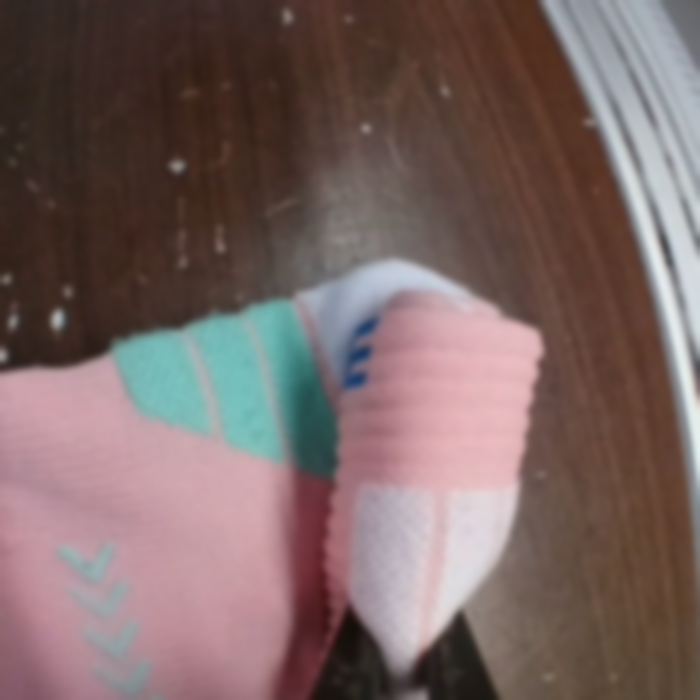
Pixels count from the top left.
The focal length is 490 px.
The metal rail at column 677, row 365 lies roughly 140 mm from the fingertips.
